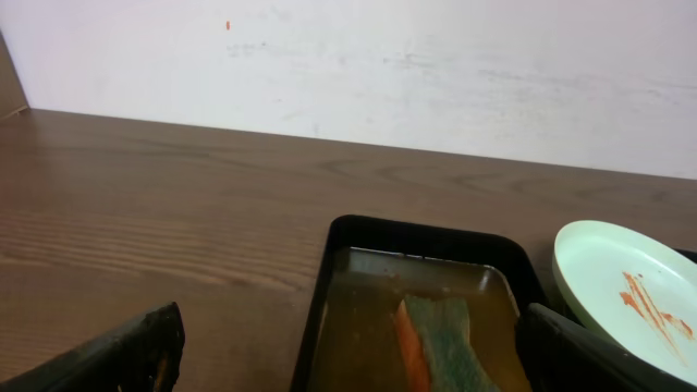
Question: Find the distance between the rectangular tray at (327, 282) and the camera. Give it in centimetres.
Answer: Close to 32.0 cm.

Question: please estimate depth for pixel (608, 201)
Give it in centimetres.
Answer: About 51.9 cm from the camera.

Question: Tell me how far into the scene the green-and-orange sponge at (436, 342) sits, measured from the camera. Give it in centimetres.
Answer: Somewhere near 24.9 cm.

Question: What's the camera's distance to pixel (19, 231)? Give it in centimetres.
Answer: Its depth is about 34.1 cm.

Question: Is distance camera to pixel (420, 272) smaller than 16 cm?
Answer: no

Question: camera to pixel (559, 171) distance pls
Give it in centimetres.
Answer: Its depth is about 59.3 cm.

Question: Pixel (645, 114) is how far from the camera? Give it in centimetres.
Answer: Roughly 56.5 cm from the viewpoint.

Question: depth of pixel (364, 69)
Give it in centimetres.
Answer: Depth: 52.6 cm.

